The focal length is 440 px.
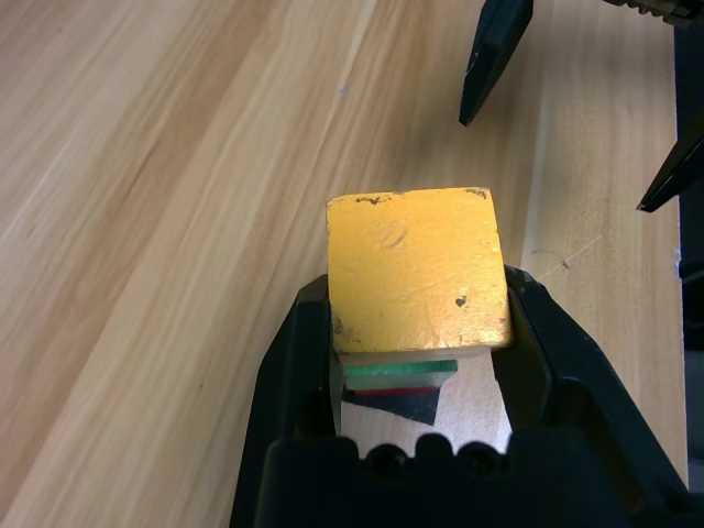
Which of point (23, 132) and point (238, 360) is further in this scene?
point (23, 132)

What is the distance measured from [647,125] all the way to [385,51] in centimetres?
18.5

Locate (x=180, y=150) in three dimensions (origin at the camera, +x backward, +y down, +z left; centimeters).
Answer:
(-28.0, -7.6, 11.1)

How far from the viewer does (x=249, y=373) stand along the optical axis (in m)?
0.23

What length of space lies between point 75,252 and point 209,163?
9.4 cm

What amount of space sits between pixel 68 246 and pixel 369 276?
0.23 metres

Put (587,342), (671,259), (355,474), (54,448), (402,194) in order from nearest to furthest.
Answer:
(355,474)
(587,342)
(402,194)
(54,448)
(671,259)

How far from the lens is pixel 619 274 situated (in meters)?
0.25

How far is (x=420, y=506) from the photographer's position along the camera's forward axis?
0.178 feet

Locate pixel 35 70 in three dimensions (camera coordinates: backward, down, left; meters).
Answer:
(-0.301, -0.137, 0.221)

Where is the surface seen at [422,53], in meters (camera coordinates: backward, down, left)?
(-0.312, -0.154, -0.051)

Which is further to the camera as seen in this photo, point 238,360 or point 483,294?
point 238,360

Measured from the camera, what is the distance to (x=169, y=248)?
25.4 centimetres

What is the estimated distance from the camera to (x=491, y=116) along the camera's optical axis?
11.41 inches

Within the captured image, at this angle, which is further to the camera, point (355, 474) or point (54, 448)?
point (54, 448)

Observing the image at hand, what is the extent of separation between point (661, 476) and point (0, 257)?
0.31m

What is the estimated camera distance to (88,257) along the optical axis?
251 millimetres

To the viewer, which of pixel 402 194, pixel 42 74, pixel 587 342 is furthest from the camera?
pixel 42 74

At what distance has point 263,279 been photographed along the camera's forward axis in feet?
0.81

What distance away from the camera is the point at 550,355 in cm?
8.4

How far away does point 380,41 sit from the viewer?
1.036 feet

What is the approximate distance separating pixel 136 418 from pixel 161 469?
2.8 centimetres

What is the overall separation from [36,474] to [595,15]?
17.96 inches
